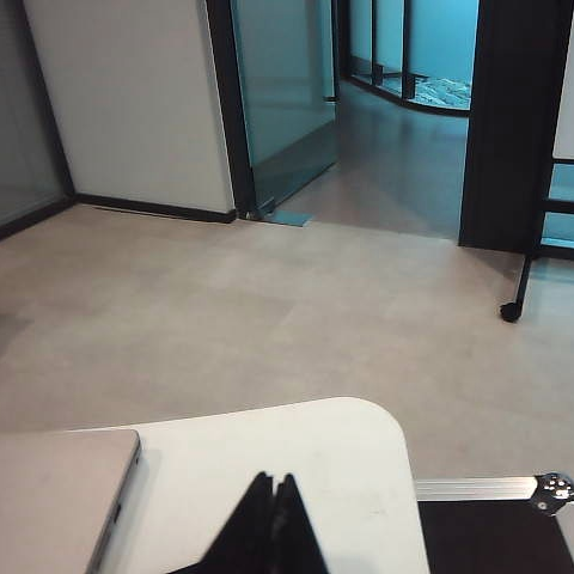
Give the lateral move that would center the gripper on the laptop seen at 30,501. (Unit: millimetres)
189 millimeters left.

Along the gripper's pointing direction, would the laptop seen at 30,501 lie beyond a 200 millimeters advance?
No.

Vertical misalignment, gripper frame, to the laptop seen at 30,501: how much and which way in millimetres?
224 millimeters down.

